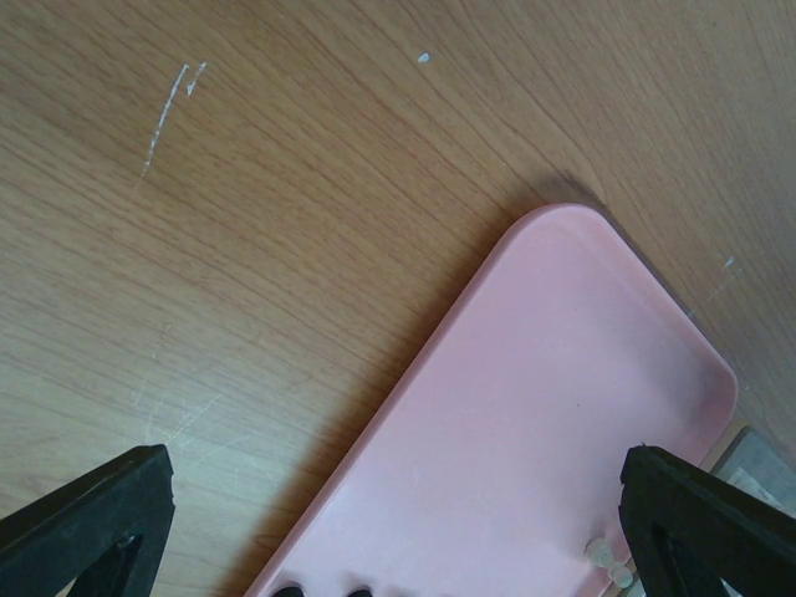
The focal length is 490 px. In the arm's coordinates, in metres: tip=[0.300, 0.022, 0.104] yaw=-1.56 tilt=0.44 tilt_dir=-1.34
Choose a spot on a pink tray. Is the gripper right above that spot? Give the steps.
Pink tray: pixel (476, 488)
Going straight down, the gripper lands at: (289, 319)
Error right in the image: about 0.084 m
Error up in the image: about -0.104 m
Image right, in the arm's axes = (cos(yaw), sin(yaw)) = (cos(-1.56), sin(-1.56)) = (0.011, -1.000)
Image up, in the arm's axes = (-sin(yaw), cos(yaw)) = (1.000, 0.011)
Move = error right * image right + error up * image up = 0.084 * (0.011, -1.000) + (-0.104) * (1.000, 0.011) = (-0.103, -0.085) m
Goal = tip + move = (0.300, 0.022) + (-0.103, -0.085) = (0.197, -0.063) m
Distance to move = sqrt((-0.103)^2 + (-0.085)^2) = 0.134 m
Lined up (within 0.02 m)? 0.134 >= 0.02, so no
